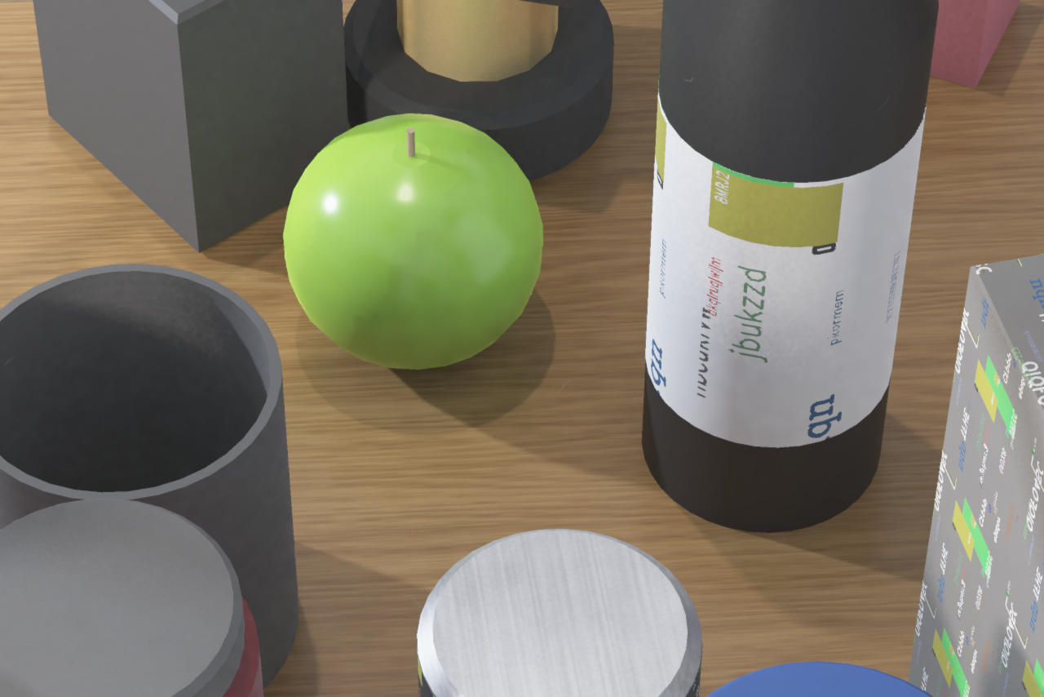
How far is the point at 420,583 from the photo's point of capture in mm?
984

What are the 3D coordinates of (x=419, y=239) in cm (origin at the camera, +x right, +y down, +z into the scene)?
(-3.1, -3.3, 99.1)

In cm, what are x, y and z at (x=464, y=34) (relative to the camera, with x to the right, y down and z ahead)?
(-1.9, -10.4, 107.3)

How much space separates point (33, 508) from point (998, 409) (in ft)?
0.872

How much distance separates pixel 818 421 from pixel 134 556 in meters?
0.252

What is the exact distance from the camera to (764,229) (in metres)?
0.904

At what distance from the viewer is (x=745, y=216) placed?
902 millimetres

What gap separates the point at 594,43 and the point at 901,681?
1.220 feet

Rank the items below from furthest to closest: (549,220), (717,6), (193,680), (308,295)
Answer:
(549,220)
(308,295)
(717,6)
(193,680)

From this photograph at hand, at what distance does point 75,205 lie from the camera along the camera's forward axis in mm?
1096

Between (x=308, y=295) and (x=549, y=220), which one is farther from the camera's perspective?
(x=549, y=220)

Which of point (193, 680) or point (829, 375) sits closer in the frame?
point (193, 680)

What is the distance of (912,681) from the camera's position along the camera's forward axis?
0.909 meters

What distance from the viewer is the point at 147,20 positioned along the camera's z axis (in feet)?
3.350

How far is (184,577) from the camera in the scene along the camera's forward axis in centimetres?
79.0

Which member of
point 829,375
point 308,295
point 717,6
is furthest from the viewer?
point 308,295

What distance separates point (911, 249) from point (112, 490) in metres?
0.284

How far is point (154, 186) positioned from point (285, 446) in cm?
19.5

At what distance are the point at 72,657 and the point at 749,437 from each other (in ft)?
0.874

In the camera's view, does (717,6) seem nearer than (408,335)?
Yes

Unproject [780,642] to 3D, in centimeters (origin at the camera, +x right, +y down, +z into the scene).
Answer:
(7.8, 8.8, 96.9)

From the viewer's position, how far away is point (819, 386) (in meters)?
0.952

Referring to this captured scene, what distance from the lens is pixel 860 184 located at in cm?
89.6
